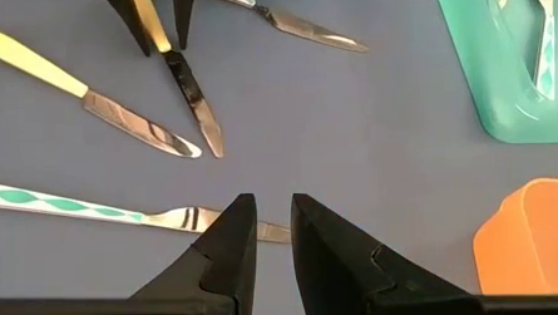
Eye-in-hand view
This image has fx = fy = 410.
Q: What depth does the camera see point (60, 251) at?
A: 10.1 inches
Q: camera to point (551, 147) distance pls
A: 13.1 inches
Q: Determine whether point (70, 118) is positioned at a distance of less than 9.1 inches from the camera. Write 1 for yes and 0 for no.
A: 0
